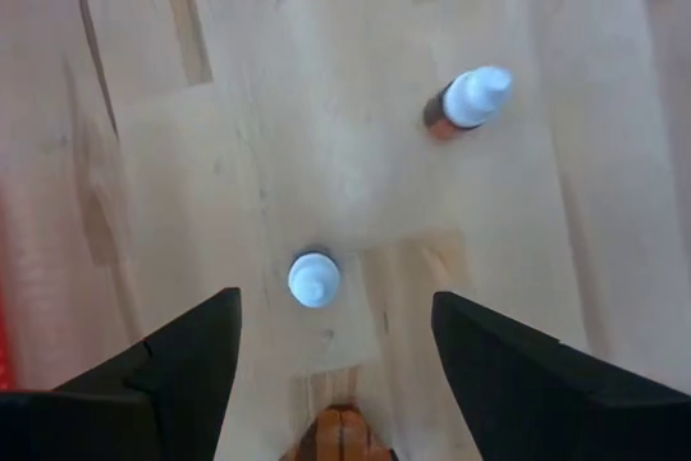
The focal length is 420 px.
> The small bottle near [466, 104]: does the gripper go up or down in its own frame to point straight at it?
Up
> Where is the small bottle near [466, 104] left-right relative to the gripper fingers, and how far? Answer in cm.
Right: 4.4cm
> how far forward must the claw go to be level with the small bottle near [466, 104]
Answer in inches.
1.8in
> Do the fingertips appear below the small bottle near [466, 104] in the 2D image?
Yes
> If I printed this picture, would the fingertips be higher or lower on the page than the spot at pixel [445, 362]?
Higher
